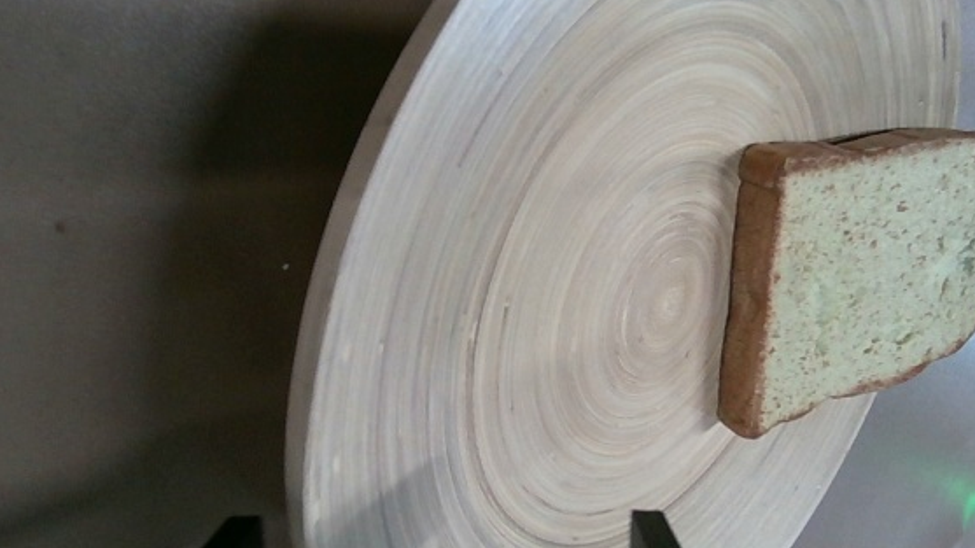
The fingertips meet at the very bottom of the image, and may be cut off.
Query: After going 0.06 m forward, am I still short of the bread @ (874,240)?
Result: yes
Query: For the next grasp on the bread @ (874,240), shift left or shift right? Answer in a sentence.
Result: To center on the bread @ (874,240), the arm must translate right.
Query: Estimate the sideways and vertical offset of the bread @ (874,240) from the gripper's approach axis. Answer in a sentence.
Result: The sideways and vertical offset from the gripper's axis to the bread @ (874,240) is 0.156 m right and 0.067 m up.
